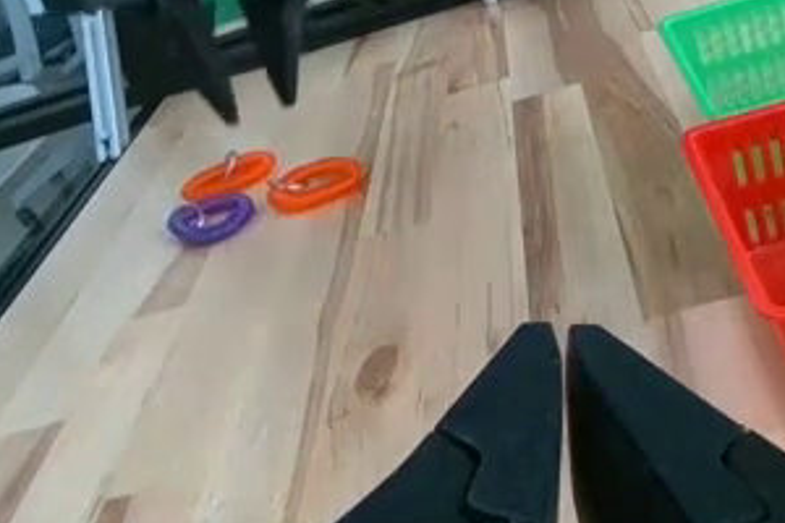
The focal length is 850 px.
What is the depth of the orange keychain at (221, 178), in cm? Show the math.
Real span ≈ 6.3 cm
Edge pixels: (183, 198), (270, 155)
Span in pixels = √((270 - 183)² + (198 - 155)²) = 97 px
Distance from the camera = focal length × real span / span in pixels = 850 × 6.3 / 97 = 55.2 cm
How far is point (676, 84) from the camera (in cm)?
48.6
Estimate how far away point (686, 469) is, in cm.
6.8
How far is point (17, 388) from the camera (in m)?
0.43
